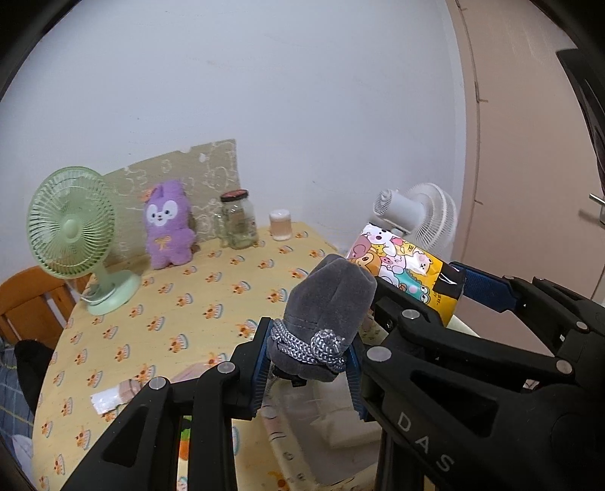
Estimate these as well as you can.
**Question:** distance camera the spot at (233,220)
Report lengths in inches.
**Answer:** Roughly 21 in.

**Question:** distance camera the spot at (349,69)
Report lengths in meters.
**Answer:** Roughly 0.55 m.

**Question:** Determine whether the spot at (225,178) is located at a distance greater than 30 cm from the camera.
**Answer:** Yep.

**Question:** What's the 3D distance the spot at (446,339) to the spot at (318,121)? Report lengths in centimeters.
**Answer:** Roughly 72 cm.

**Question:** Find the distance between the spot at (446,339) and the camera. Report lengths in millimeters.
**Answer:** Roughly 62 mm.

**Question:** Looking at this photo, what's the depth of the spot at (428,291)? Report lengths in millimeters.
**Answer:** Roughly 111 mm.

